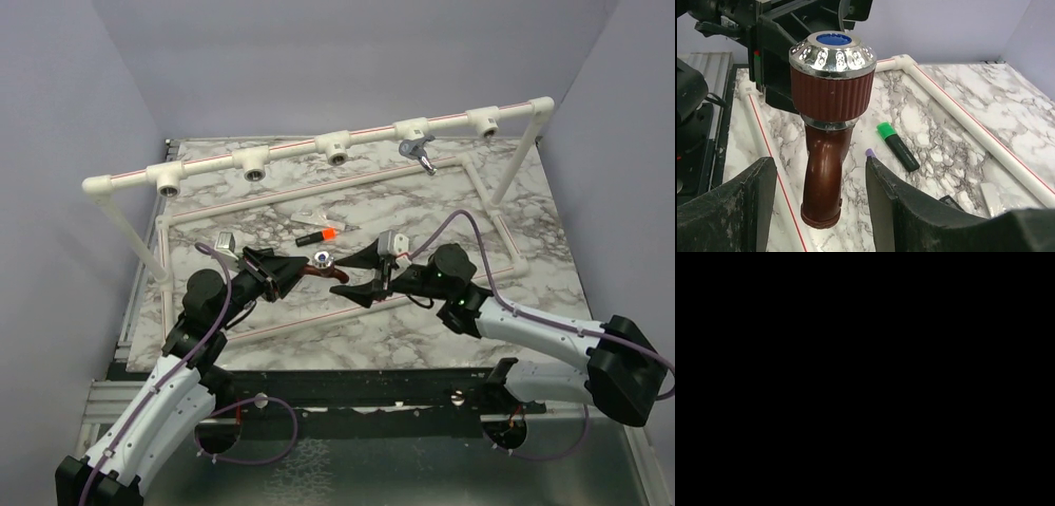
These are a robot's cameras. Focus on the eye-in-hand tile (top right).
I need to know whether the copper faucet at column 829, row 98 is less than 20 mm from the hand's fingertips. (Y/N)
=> N.
